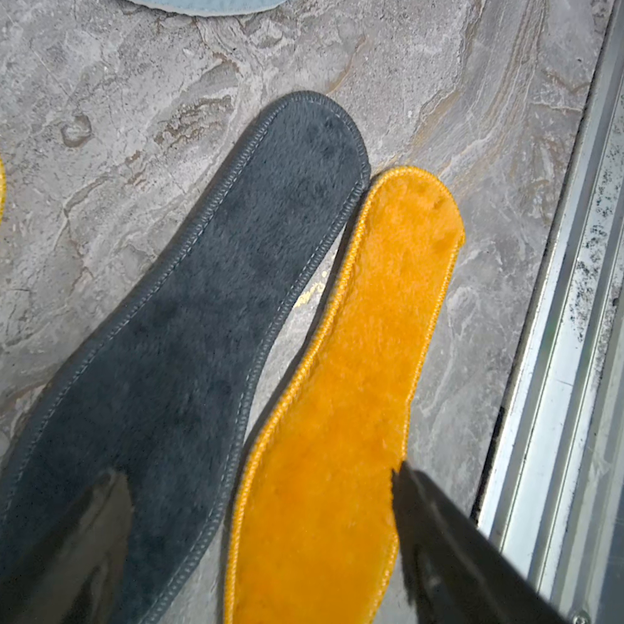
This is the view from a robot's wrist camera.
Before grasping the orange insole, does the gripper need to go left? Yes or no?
no
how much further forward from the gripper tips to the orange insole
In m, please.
0.047m
